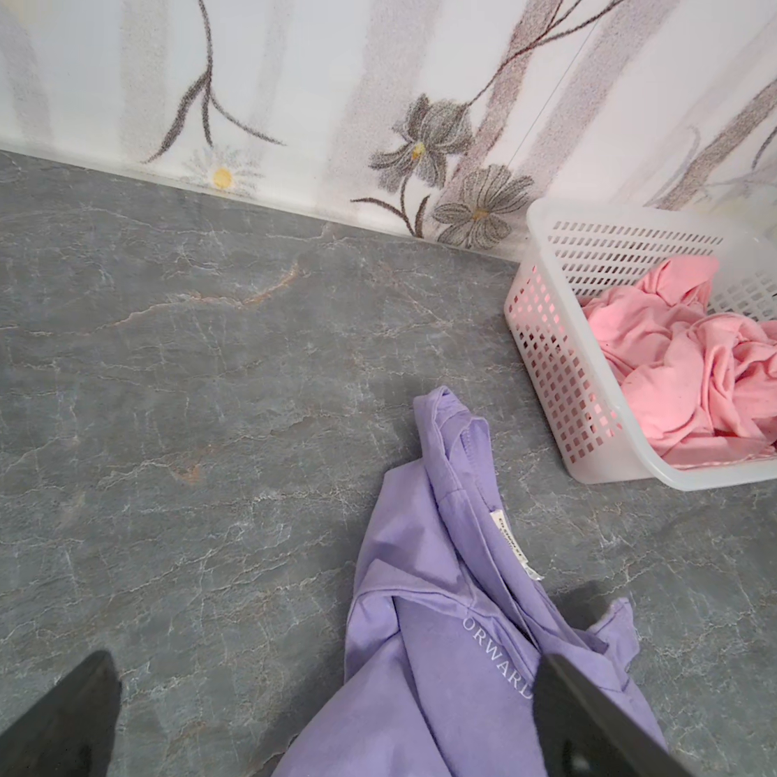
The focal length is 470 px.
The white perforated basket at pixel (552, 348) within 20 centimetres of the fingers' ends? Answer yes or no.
No

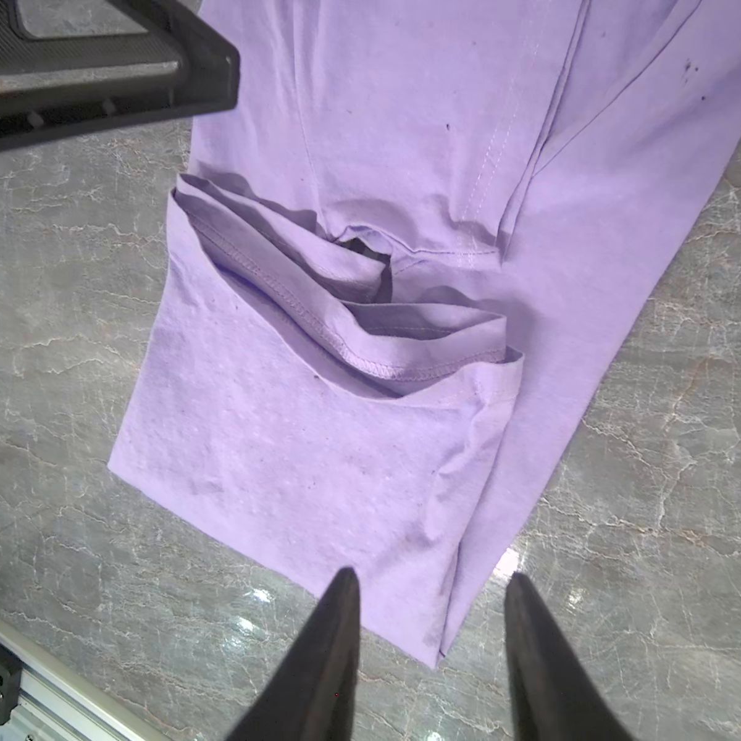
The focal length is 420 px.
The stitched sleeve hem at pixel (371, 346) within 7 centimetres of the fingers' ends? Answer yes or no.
No

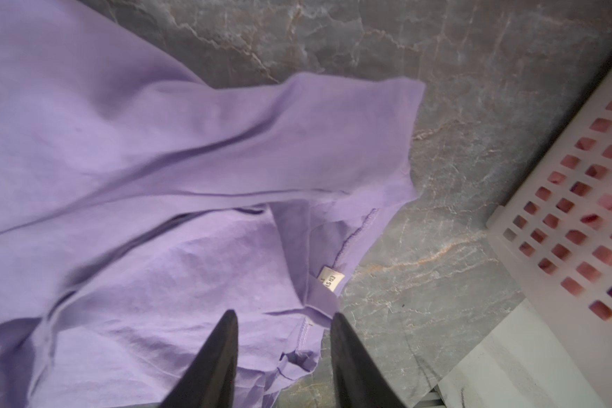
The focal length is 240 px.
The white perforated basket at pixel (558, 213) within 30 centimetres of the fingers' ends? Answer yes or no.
Yes

